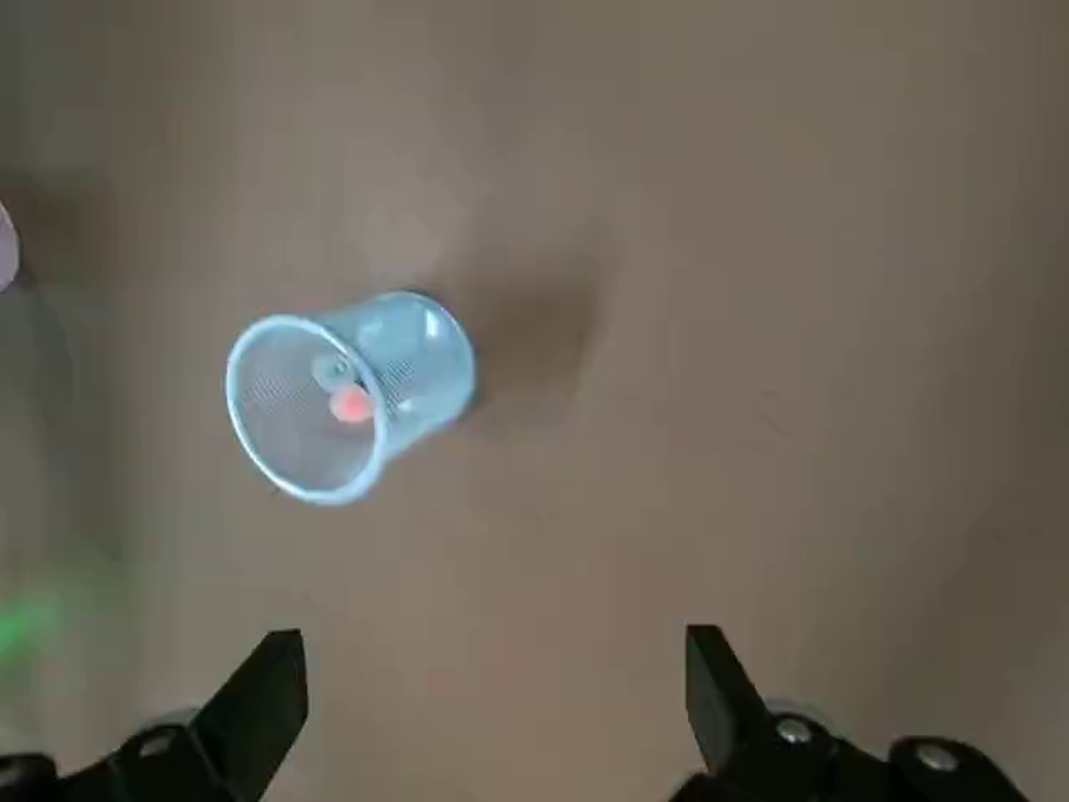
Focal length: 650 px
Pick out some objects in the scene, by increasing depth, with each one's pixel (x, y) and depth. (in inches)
- pale pink object: [351, 405]; 12.4 in
- blue mesh cup: [319, 405]; 13.4 in

